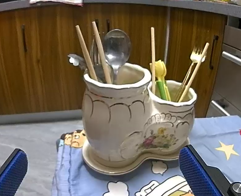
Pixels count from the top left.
Looking through the camera, the metal spoon at pixel [117, 46] is about 9.8 in away.
Of the spot at [192, 143] and the cream ceramic double-pot utensil holder at pixel [134, 120], the one in front from the camera's view is the cream ceramic double-pot utensil holder at pixel [134, 120].
The image puts the yellow-green utensil at pixel [160, 77] at a depth of 11.8 in.
